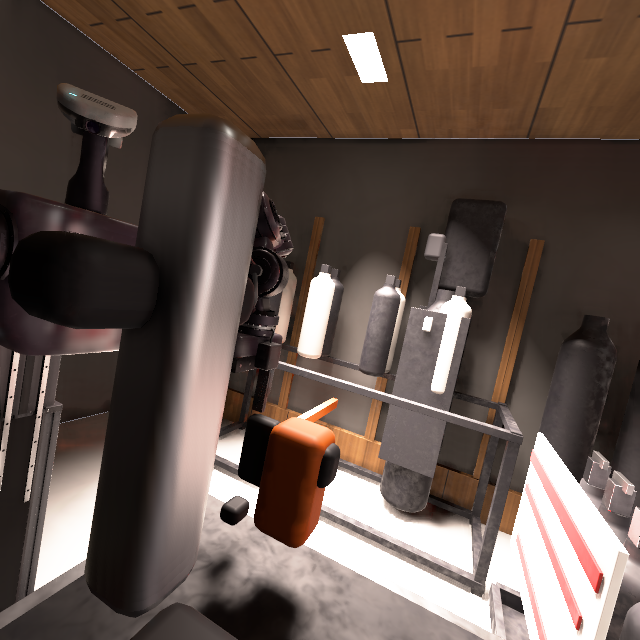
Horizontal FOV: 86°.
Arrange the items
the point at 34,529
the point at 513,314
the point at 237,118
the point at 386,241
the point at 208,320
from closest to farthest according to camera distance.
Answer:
the point at 208,320
the point at 34,529
the point at 513,314
the point at 386,241
the point at 237,118

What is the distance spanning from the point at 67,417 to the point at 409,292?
9.009 feet

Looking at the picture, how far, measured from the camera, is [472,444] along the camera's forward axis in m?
2.400

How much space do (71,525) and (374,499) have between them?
1.746 m

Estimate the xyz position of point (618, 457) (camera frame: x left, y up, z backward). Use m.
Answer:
(-1.634, -0.753, -1.859)

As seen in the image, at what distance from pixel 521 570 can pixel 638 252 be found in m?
2.027

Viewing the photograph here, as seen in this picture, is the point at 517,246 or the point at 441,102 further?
the point at 517,246

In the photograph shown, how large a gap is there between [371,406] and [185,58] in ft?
8.897

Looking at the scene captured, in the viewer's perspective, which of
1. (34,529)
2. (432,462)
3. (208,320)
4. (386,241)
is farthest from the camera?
(386,241)

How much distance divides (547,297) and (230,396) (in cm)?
265.1

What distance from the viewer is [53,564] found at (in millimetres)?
1404

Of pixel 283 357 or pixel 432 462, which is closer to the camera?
pixel 432 462

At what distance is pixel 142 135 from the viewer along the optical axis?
261.6 cm

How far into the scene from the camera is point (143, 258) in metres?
0.155

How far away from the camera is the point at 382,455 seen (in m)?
2.198

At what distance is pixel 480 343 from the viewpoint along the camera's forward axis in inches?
94.07

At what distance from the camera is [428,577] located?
5.729 ft

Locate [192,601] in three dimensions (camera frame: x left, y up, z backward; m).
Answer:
(0.176, -0.388, -0.468)

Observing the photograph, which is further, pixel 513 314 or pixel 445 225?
pixel 445 225

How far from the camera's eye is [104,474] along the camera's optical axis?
17.4 cm

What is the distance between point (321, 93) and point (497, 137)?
4.088ft

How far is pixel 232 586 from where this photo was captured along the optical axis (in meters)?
0.503

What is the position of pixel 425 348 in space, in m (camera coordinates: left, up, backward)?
(-0.653, -0.176, -2.103)
